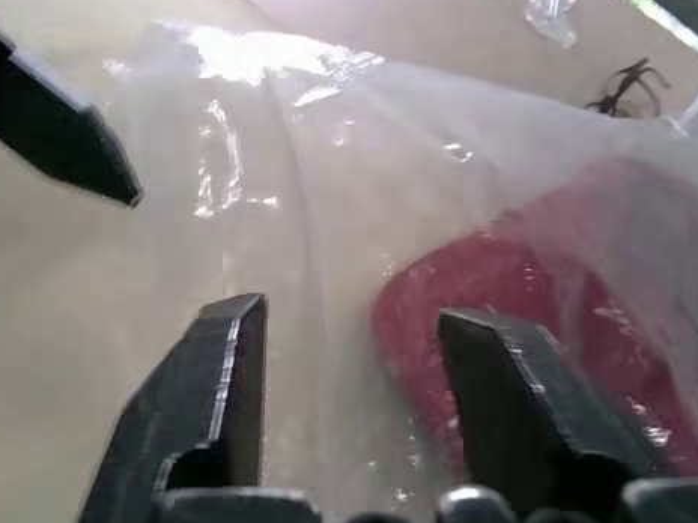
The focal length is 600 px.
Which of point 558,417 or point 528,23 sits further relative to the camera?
point 528,23

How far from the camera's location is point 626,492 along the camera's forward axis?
6.3cm

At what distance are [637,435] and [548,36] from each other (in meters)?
0.44

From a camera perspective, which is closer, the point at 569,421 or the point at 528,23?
the point at 569,421

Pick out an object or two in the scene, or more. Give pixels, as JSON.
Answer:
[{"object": "cap", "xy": [599, 257]}]

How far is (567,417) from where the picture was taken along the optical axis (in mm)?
69

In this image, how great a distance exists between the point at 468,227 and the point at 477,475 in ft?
0.54

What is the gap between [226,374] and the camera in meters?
0.07

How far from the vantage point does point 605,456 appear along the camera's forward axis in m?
0.07

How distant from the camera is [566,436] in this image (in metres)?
0.07

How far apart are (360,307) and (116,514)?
15.3 cm

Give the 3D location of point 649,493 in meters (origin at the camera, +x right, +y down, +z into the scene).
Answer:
(0.031, 0.024, 0.062)

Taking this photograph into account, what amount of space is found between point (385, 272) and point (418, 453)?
0.219 ft

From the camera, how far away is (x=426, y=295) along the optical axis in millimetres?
220

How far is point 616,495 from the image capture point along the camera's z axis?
0.07 m

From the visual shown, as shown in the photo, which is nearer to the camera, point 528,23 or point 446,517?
point 446,517

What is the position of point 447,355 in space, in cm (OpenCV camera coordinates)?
(1.8, 1.7, 10.8)

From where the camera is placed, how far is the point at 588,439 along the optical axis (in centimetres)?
6.6
